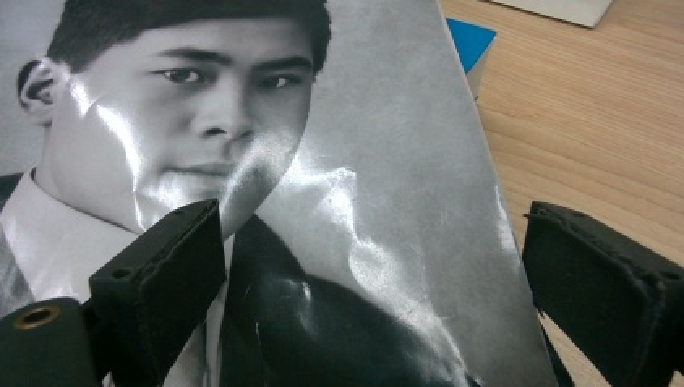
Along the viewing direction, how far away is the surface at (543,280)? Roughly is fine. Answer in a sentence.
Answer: Its depth is about 3 inches.
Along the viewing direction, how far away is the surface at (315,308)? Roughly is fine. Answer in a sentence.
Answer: Its depth is about 3 inches.
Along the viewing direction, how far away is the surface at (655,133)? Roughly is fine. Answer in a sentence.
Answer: Its depth is about 6 inches.
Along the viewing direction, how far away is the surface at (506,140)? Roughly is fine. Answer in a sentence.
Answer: Its depth is about 7 inches.
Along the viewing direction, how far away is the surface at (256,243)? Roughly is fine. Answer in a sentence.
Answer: Its depth is about 4 inches.
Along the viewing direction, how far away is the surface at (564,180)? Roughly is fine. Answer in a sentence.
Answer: Its depth is about 6 inches.
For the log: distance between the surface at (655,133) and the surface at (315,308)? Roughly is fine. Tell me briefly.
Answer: Close to 7 inches.
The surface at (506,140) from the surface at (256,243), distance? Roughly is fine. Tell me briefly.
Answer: ~5 inches
